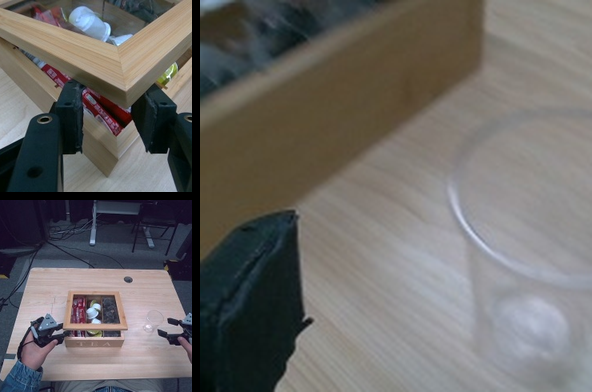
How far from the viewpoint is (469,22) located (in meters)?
0.308

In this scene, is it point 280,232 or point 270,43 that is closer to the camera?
point 280,232

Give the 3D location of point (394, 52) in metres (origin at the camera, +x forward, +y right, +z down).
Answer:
(0.272, 0.000, -0.076)

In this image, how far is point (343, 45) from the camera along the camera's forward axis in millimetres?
242

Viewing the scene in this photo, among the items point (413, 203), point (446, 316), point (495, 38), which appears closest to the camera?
point (446, 316)

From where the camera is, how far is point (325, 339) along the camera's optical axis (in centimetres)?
22.2

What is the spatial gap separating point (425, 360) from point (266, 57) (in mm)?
163

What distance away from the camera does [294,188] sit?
0.267 m

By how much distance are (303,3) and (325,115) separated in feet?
0.235

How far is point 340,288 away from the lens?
0.782 ft

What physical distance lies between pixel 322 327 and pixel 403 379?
0.143 feet

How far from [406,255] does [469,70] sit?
0.485 ft

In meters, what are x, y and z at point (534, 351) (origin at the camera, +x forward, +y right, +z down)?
(0.207, 0.058, 0.065)

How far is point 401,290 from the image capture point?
235mm

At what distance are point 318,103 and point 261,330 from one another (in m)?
0.183

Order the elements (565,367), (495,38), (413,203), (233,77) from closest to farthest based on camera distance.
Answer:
(565,367)
(233,77)
(413,203)
(495,38)

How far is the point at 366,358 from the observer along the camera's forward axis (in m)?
0.215

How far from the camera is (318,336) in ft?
0.734

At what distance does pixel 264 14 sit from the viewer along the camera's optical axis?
27.5 cm

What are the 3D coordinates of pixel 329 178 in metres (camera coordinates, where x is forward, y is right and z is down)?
(0.284, -0.036, -0.010)

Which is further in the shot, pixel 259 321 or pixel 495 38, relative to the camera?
pixel 495 38

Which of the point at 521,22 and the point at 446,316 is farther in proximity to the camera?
the point at 521,22
